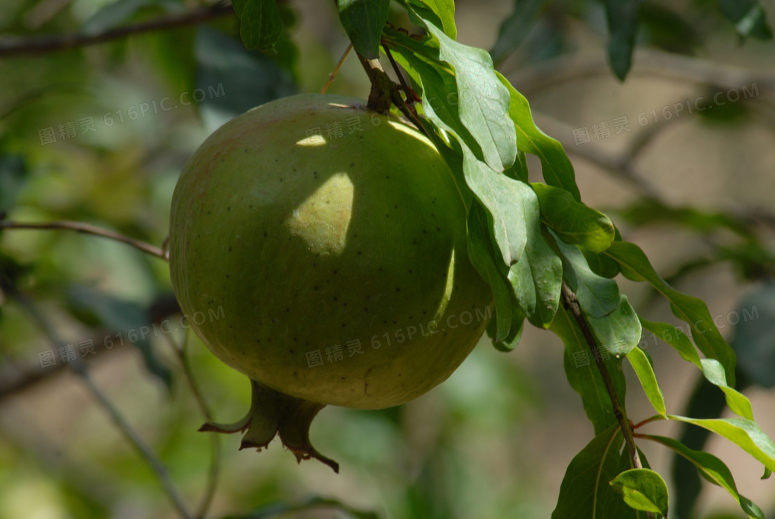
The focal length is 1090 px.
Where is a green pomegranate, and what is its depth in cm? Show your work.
Pixel: (324, 261)
Edges: (268, 104), (374, 407)
Apparent span = sqrt((374 - 268)^2 + (407 - 104)^2) = 321 px
Actual span: about 8.0 cm
Depth = focal length * actual span / apparent span = 1090 * 8.0 / 321 = 27.2 cm
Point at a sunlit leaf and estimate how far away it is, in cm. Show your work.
Pixel: (679, 306)
Edges: (615, 241), (733, 385)
Apparent span = sqrt((733 - 615)^2 + (385 - 241)^2) = 186 px
Actual span: about 4.9 cm
Depth = focal length * actual span / apparent span = 1090 * 4.9 / 186 = 28.7 cm
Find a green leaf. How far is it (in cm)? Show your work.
Pixel: (479, 99)
Edges: (421, 12), (509, 166)
Apparent span = sqrt((509 - 421)^2 + (166 - 12)^2) = 177 px
Actual span: about 4.1 cm
Depth = focal length * actual span / apparent span = 1090 * 4.1 / 177 = 25.2 cm
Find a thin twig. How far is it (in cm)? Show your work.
Pixel: (604, 372)
Edges: (563, 281), (641, 467)
Apparent span = sqrt((641 - 563)^2 + (467 - 281)^2) = 202 px
Actual span: about 5.1 cm
Depth = focal length * actual span / apparent span = 1090 * 5.1 / 202 = 27.5 cm
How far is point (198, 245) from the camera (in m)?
0.275
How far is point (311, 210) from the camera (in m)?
0.265
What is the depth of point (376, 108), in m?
0.289
